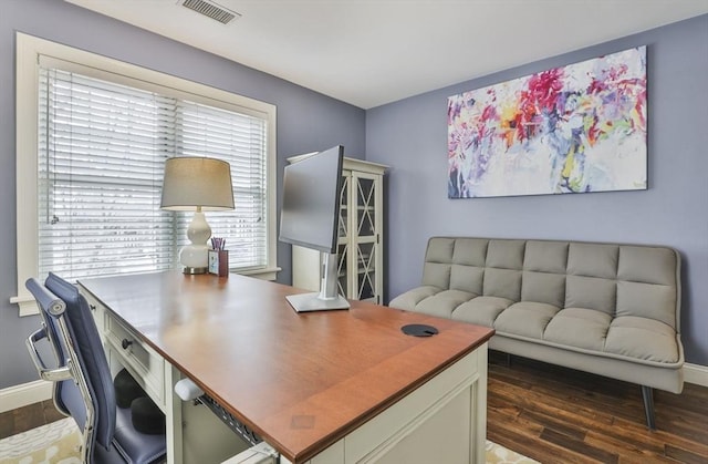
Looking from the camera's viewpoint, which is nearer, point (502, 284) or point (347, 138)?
point (502, 284)

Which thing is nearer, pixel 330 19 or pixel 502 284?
pixel 330 19

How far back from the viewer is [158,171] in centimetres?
254

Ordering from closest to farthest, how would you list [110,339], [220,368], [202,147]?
[220,368]
[110,339]
[202,147]

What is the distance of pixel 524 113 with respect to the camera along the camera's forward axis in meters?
2.92

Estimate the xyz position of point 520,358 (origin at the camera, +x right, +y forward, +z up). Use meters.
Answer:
(1.33, 2.78, -1.01)

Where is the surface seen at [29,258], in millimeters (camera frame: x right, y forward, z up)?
(-1862, 1999, -152)

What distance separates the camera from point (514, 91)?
2979 millimetres

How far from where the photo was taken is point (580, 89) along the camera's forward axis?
2.66 m

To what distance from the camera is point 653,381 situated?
1.77m

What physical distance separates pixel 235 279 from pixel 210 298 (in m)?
0.45

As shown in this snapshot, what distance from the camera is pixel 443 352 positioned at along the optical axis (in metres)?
0.88

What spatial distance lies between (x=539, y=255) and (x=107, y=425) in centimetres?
282

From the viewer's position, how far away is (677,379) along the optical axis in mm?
1720

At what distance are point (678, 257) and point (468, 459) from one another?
2232mm

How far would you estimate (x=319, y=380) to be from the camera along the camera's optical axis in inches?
28.1

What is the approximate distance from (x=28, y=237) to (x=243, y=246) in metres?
1.38

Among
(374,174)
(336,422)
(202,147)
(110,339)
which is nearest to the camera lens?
(336,422)

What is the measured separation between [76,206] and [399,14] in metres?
2.38

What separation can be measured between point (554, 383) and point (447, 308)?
830mm

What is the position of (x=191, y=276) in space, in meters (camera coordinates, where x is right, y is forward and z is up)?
(-0.90, 1.94, -0.25)

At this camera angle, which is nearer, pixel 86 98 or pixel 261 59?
pixel 86 98

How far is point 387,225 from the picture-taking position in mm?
3949
